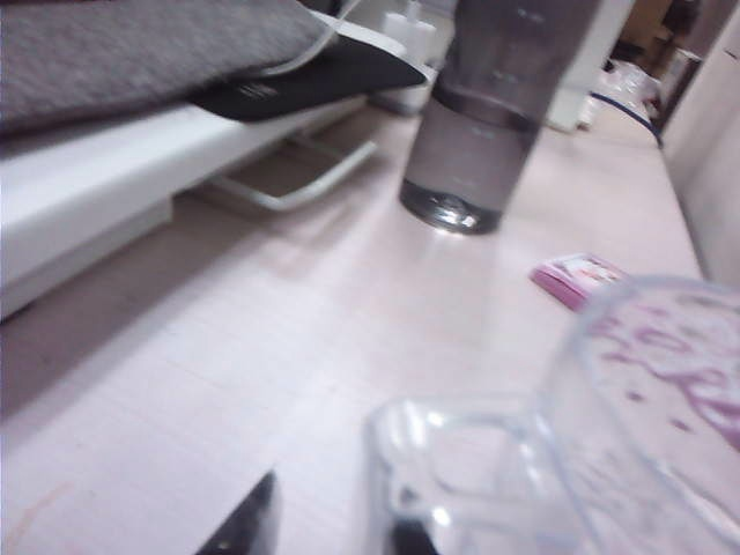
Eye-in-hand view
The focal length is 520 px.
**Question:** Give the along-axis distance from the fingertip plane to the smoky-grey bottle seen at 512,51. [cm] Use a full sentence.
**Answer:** Measured along the approach axis, the fingertips are short of the smoky-grey bottle seen at 512,51 by 22.2 cm.

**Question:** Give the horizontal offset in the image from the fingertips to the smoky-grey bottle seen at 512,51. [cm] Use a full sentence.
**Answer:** In the left-right direction, the smoky-grey bottle seen at 512,51 is displaced from the claw by 7.4 cm right.

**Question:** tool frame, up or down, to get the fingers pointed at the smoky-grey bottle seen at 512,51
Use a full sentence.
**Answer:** In the end effector's frame, pointing straight at the smoky-grey bottle seen at 512,51 requires the gripper to move up.

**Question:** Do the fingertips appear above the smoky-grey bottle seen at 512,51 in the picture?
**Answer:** No.

